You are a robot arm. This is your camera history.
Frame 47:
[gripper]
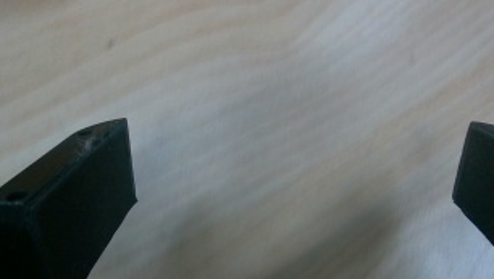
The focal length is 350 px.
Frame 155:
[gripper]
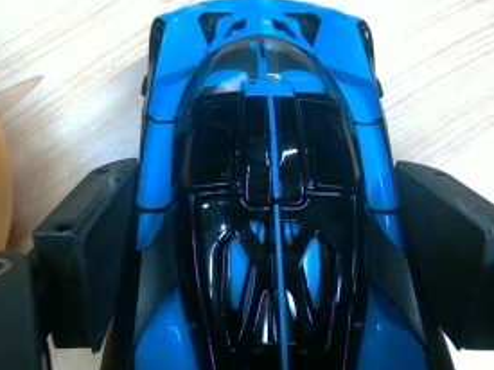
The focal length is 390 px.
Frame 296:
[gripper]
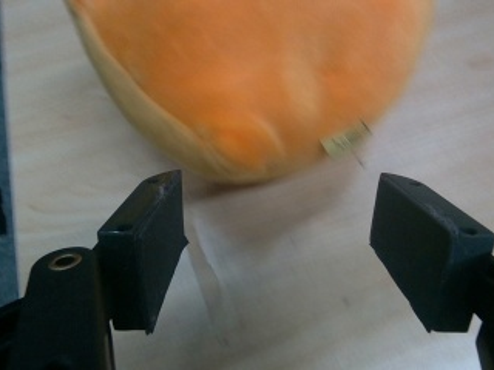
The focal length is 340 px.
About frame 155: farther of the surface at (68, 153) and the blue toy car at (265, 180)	surface at (68, 153)
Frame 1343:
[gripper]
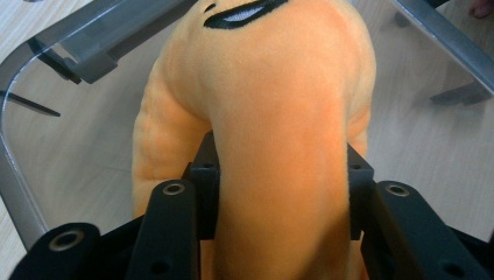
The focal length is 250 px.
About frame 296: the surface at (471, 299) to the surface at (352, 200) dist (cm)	9.4
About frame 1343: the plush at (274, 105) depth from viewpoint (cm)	6.6
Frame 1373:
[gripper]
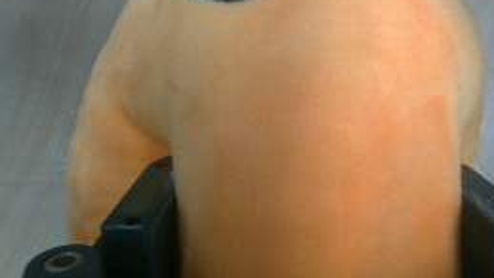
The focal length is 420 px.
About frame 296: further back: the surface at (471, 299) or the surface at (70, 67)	surface at (70, 67)
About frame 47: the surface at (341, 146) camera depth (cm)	12.5
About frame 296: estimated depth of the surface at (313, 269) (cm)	15.2
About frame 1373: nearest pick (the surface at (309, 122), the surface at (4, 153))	surface at (309, 122)
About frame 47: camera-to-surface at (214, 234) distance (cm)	11.8
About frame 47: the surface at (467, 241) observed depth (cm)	11.2
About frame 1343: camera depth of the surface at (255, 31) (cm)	6.9
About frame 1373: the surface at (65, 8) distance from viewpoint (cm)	19.9
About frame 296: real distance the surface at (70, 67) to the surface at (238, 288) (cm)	17.8
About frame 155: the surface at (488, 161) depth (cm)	16.0
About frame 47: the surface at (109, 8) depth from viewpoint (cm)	15.2
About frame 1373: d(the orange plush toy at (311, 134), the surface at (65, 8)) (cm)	17.2
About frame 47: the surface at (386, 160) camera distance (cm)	12.2
